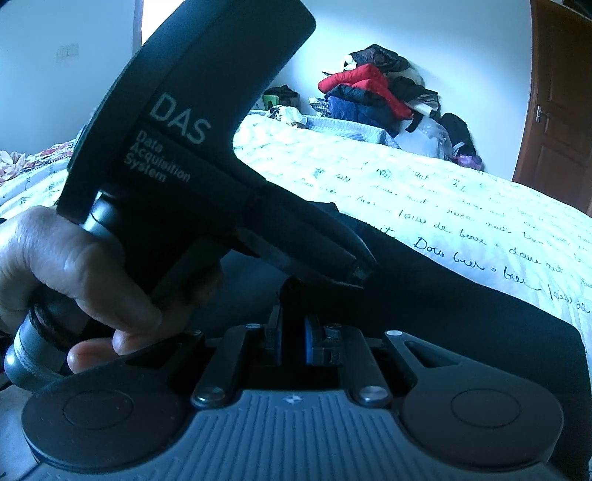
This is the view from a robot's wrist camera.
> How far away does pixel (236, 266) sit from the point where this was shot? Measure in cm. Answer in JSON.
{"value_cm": 22.3}
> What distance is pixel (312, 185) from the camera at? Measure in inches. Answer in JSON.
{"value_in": 15.8}
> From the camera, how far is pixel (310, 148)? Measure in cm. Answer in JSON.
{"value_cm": 61.4}
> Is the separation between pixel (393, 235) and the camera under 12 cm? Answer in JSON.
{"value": false}
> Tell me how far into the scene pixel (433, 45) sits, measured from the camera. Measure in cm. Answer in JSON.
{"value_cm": 167.3}
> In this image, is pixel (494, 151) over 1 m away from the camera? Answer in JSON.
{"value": true}
